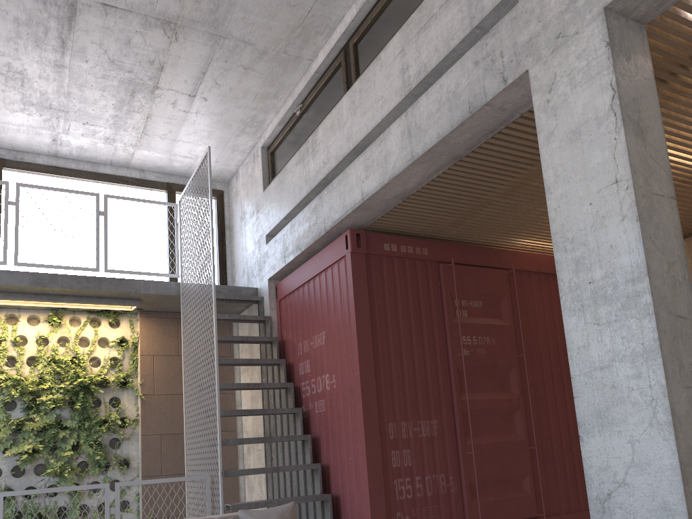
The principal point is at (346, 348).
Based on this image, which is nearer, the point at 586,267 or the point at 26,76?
the point at 586,267

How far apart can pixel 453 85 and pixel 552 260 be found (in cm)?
334

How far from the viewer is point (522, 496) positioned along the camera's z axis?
19.6 ft

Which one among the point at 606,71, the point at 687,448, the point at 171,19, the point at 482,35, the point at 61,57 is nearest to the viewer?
the point at 687,448

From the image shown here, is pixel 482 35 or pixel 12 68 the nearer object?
pixel 482 35

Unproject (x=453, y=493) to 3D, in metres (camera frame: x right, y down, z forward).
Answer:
(1.03, 1.38, 5.65)

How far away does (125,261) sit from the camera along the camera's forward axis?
7804 mm

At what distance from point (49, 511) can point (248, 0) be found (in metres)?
5.80

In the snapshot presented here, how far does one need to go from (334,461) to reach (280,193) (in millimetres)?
3167

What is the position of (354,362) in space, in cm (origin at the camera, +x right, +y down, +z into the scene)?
(8, 13, 546)

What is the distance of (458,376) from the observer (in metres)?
5.89

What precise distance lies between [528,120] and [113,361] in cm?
566

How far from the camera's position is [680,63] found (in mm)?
3530

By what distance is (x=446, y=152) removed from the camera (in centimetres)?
439

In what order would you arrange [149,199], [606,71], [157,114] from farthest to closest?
1. [149,199]
2. [157,114]
3. [606,71]

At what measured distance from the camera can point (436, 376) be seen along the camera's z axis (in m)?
5.81

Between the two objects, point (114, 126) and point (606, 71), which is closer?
point (606, 71)

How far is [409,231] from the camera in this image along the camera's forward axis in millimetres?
5953

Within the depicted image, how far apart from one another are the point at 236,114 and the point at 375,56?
92.4 inches

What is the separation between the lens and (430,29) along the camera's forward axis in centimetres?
433

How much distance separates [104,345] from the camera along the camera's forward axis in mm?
7647

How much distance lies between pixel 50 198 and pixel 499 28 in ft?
19.9

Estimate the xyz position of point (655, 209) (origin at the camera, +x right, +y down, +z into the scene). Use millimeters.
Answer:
(1514, -681, 2903)
